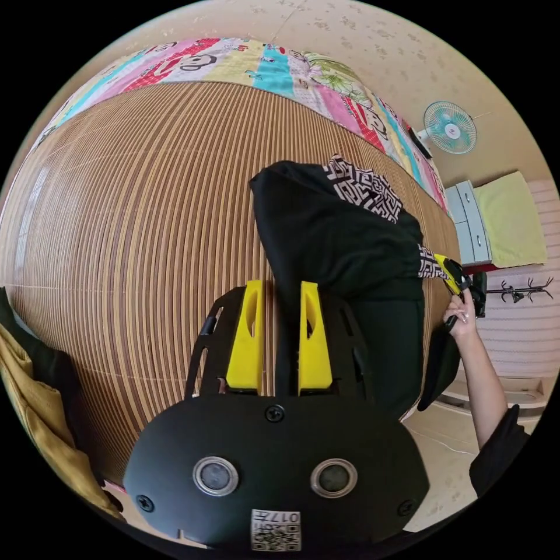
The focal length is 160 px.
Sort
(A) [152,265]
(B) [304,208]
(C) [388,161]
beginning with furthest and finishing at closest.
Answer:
(C) [388,161] → (B) [304,208] → (A) [152,265]

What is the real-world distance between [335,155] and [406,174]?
401 millimetres

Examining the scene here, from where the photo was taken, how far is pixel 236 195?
0.19 m

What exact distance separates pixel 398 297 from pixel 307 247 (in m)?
0.23

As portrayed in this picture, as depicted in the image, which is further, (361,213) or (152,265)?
(361,213)

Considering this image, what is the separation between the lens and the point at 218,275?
0.18 metres

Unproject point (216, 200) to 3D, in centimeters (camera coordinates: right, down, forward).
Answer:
(-8.0, -10.6, 17.6)

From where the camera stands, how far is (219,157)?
178 mm

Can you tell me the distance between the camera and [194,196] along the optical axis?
0.17 meters

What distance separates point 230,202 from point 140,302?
0.525 ft

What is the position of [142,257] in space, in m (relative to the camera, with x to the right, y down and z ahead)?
(-0.157, -0.033, 0.142)

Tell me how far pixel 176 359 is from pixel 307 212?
248mm

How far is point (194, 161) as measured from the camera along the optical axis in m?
0.16

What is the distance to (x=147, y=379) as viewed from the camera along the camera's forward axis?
0.14m

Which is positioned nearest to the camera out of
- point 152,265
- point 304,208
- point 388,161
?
point 152,265

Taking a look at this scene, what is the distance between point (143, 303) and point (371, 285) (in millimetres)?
325

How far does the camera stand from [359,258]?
24.1cm

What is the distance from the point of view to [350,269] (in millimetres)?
235

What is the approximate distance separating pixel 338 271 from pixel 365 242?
0.286 feet

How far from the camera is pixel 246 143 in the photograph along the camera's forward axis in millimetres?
194

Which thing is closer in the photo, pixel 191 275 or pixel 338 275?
pixel 191 275

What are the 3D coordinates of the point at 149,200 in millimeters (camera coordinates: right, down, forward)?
(-161, -105, 143)

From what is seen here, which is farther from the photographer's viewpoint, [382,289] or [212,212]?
[382,289]
